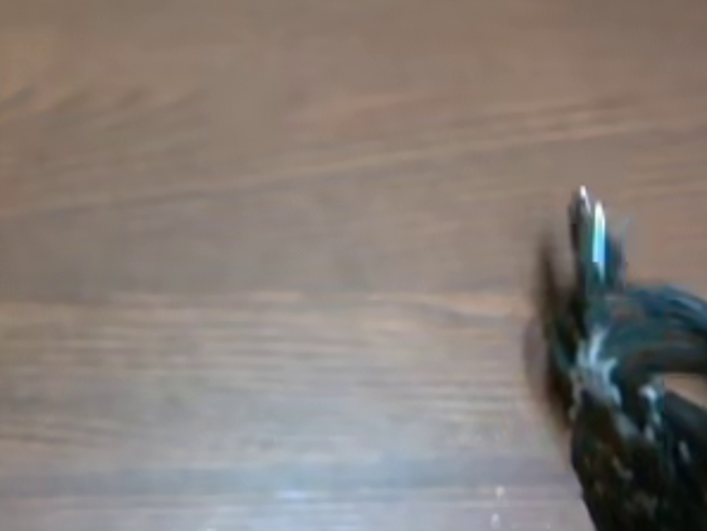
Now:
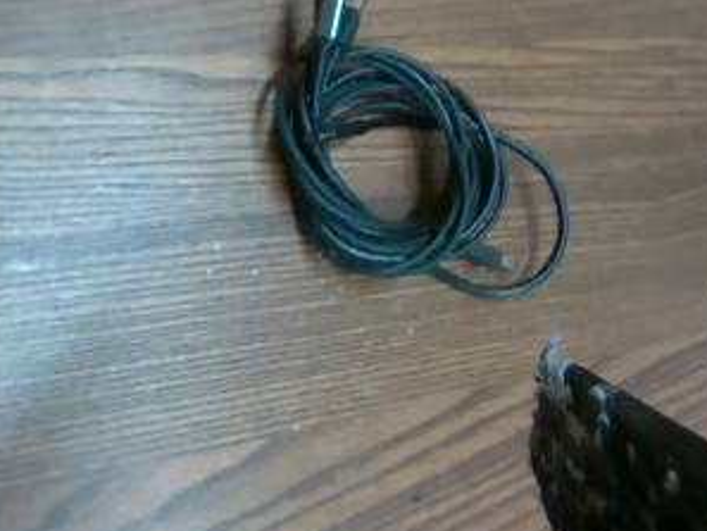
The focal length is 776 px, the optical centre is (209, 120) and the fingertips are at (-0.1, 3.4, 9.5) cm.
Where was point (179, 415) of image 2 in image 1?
out of view
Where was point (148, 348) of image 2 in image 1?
out of view
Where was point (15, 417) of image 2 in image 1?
out of view
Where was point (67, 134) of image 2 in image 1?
[332, 362]
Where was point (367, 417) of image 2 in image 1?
out of view
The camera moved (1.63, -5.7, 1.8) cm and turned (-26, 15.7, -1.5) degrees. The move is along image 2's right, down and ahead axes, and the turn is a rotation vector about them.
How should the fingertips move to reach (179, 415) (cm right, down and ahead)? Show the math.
Match in image 1: out of view, so can't triangulate
Depth ≈ 30.4 cm
Right of the camera = (x - centre x) * depth / focal length = (179 - 209) * 30.4 / 776 = -1.2 cm
Down from the camera = (y - centre y) * depth / focal length = (415 - 120) * 30.4 / 776 = 11.6 cm
Offset = (right, down, depth) - fingertips = (-1.2, 11.6, 30.4) - (-0.1, 3.4, 9.5) = (-1.1, 8.2, 20.9) cm
Between the fingers? no
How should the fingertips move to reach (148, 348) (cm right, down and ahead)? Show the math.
Match in image 1: out of view, so can't triangulate
Depth ≈ 30.6 cm
Right of the camera = (x - centre x) * depth / focal length = (148 - 209) * 30.6 / 776 = -2.4 cm
Down from the camera = (y - centre y) * depth / focal length = (348 - 120) * 30.6 / 776 = 9.0 cm
Offset = (right, down, depth) - fingertips = (-2.4, 9.0, 30.6) - (-0.1, 3.4, 9.5) = (-2.3, 5.6, 21.1) cm
Between the fingers? no
